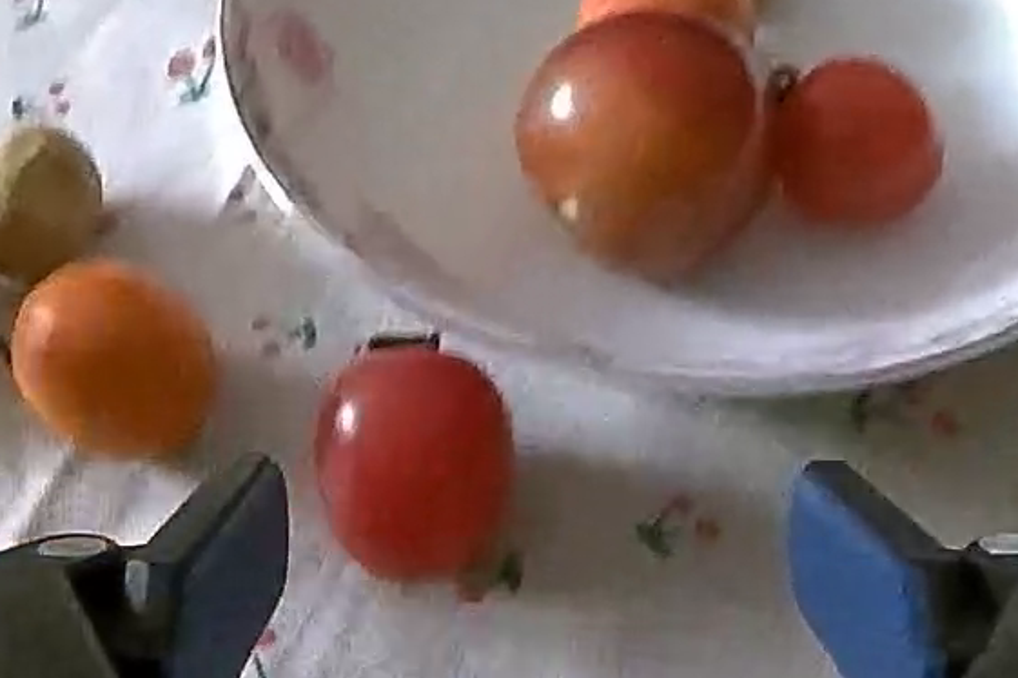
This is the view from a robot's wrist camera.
After rotating the picture half a turn, is the beige round fruit at (29, 203) on the left or right of the red tomato at (414, 463)?

Right

Assuming the lens faces north, is the beige round fruit at (29, 203) west or east of the red tomato at (414, 463)?

West

